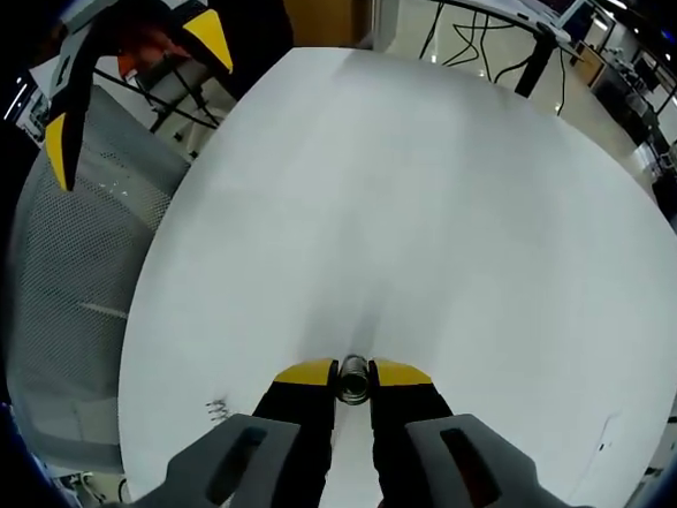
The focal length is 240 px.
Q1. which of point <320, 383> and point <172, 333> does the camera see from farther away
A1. point <172, 333>

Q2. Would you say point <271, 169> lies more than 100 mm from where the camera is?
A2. yes

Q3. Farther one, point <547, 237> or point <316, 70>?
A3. point <316, 70>

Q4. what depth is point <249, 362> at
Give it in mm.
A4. about 159 mm

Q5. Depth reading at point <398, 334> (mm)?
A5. about 160 mm

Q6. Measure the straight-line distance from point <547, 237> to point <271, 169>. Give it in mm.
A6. about 274 mm

